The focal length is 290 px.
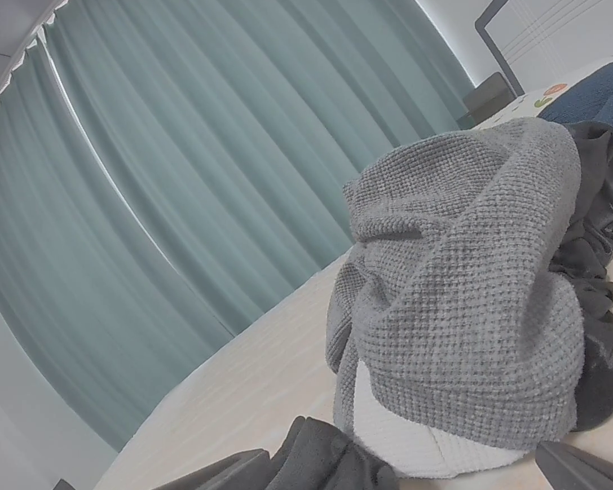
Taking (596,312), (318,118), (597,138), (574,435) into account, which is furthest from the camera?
(318,118)

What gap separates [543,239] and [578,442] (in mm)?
86

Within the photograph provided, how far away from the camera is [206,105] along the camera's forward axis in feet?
4.534

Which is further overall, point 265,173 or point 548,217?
point 265,173

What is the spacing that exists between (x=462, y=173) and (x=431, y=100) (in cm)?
139.5

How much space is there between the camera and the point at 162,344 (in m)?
1.618

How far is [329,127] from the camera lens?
132.8 cm

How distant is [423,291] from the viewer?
0.310 feet

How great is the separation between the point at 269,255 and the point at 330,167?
491 mm

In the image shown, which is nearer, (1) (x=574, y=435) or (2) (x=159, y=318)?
(1) (x=574, y=435)

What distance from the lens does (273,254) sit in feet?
4.666

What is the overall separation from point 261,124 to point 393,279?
1.380 m

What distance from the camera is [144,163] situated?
147.0 centimetres

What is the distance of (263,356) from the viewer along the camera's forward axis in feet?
1.875

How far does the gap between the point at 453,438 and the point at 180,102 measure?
1668mm

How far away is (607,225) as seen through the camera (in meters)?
0.134

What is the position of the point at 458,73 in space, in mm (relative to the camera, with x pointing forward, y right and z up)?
(1237, 673, 882)

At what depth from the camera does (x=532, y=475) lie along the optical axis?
6.7cm

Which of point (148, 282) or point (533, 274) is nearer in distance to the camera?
point (533, 274)

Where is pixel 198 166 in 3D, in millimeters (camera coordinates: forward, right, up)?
(1425, -517, 374)

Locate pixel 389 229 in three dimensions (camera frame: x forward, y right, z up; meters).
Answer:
(0.153, 0.043, 0.009)

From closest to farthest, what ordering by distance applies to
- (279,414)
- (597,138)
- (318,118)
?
(597,138) → (279,414) → (318,118)

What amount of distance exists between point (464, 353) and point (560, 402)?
0.038 meters
